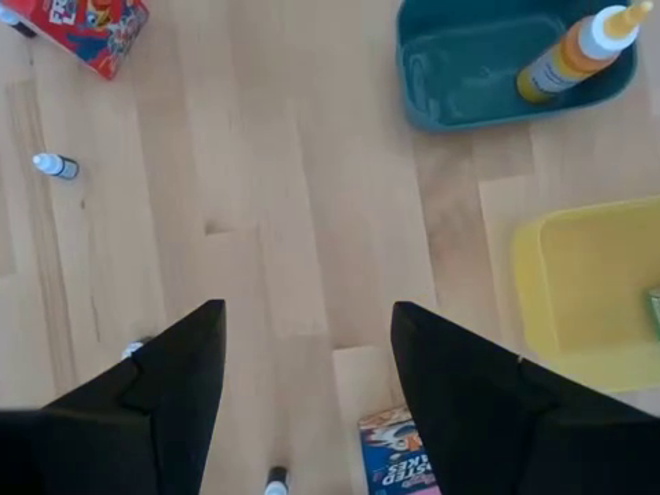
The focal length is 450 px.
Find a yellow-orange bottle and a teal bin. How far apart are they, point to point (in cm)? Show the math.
Yellow-orange bottle: at (601, 35), depth ≈ 26.9 cm
Teal bin: at (470, 40), depth ≈ 36.8 cm
Difference in the image plane ≈ 5.5 cm
Depth difference = 36.8 − 26.9 = 9.9 cm
Straight-line distance = √(difference in the image plane² + depth difference²) = √(5.5² + 9.9²) = 11.3 cm
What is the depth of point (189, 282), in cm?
40.0
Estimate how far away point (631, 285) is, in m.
0.357
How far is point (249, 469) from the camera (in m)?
0.395
